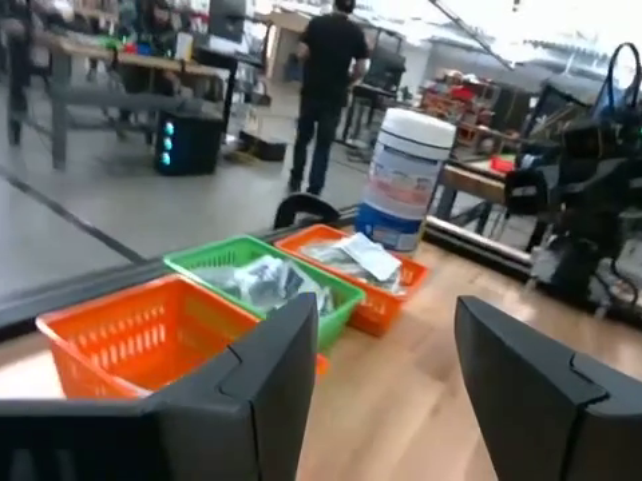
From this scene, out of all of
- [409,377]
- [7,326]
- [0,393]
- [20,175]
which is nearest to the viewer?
[0,393]

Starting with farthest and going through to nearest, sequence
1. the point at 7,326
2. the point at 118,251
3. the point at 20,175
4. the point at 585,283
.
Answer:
the point at 20,175, the point at 118,251, the point at 585,283, the point at 7,326

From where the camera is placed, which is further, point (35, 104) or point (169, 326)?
point (35, 104)

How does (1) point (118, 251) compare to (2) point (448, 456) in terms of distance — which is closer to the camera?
(2) point (448, 456)

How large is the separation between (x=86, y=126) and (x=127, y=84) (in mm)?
499

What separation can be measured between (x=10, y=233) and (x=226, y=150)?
2481 millimetres

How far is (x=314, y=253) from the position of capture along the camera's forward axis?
1.609 ft

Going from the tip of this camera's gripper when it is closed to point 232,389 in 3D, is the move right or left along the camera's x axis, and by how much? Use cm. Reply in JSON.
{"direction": "left", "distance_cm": 3.1}

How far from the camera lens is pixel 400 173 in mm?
611

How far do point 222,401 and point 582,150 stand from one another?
57.8 centimetres

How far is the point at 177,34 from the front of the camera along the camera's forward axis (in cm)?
321.1

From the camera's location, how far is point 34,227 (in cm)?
228.8

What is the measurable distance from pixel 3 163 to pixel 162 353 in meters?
3.345

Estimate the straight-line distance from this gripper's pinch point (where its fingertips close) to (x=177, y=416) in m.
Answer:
0.078

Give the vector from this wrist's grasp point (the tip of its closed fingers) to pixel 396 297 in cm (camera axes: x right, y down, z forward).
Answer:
(5.5, 3.5, 31.0)

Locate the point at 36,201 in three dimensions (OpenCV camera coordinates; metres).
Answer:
(-1.620, -0.225, 2.596)

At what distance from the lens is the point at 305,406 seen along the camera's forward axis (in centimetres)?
8.9

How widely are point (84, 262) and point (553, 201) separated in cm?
210.2

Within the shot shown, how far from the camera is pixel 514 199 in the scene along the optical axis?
0.566m

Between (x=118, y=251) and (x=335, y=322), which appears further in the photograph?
(x=118, y=251)

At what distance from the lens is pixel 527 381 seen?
0.069 meters

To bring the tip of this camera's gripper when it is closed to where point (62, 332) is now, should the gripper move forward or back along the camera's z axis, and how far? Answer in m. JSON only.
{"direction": "forward", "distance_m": 0.180}

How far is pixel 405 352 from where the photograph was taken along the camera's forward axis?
1.363 ft

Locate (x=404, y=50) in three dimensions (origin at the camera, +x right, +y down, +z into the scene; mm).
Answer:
(764, -1734, 3899)

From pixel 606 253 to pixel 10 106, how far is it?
3842 millimetres

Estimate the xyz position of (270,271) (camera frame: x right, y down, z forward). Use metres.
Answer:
(-0.044, 0.028, 0.390)

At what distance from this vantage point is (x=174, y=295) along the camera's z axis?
0.360 meters
